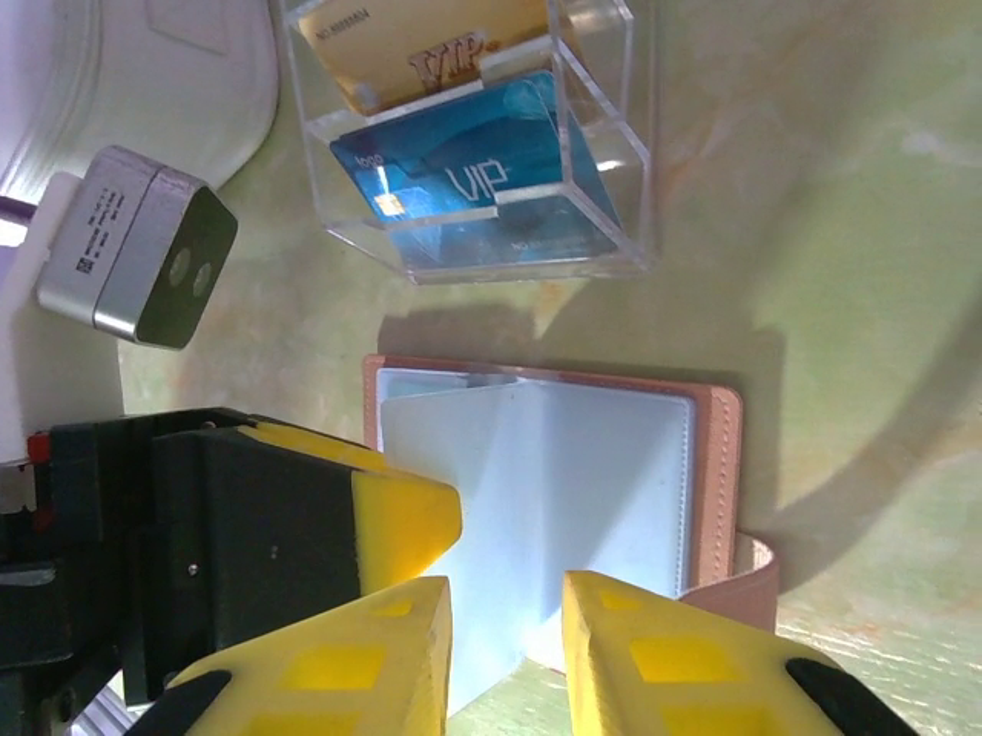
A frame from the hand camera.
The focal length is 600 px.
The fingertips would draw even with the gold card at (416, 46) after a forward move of 12.8 cm.
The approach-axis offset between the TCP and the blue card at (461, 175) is 12.2 cm.
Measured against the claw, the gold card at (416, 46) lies left.
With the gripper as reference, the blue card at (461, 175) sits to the left.
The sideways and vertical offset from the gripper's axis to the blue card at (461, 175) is 1.2 cm left and 4.9 cm up.
